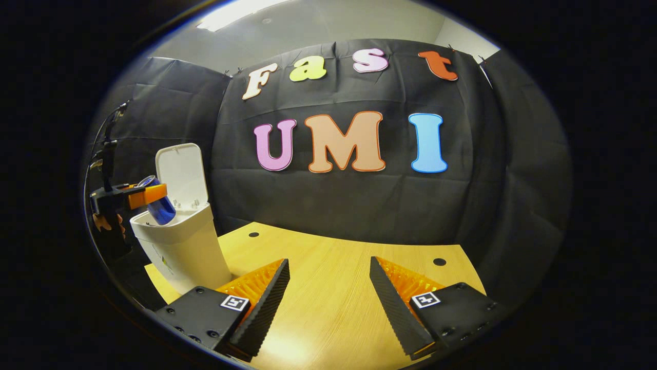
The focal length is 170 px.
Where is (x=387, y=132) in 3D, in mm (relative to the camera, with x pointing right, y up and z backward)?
(276, 337, -642)

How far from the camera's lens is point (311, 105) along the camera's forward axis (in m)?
0.76

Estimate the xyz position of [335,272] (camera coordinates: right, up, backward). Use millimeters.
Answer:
(38, -256, -498)

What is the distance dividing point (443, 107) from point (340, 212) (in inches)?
29.98

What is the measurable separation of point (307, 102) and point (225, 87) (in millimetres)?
1084

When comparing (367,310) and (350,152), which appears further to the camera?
(350,152)

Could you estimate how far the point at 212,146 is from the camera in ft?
3.69

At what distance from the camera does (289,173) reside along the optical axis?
0.86m

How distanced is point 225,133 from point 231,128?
77 millimetres

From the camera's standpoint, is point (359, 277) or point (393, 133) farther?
point (393, 133)

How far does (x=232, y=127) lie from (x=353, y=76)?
91.4 centimetres

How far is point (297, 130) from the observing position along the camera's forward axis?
2.652 feet

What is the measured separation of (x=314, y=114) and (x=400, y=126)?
429 millimetres

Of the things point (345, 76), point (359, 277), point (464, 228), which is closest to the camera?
point (359, 277)

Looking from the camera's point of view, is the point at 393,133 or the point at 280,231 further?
the point at 280,231

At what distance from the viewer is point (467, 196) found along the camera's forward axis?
53.3 centimetres

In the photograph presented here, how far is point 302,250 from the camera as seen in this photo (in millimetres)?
650

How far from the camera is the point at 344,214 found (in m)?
0.78

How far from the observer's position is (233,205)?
3.550 feet

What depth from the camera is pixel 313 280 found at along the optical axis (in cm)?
45.7

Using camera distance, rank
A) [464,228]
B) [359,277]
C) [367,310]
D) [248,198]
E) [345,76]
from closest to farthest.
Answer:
1. [367,310]
2. [359,277]
3. [464,228]
4. [345,76]
5. [248,198]

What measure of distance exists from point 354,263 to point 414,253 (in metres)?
0.25

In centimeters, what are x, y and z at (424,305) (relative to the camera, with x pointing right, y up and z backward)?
(5.3, -6.3, -6.1)
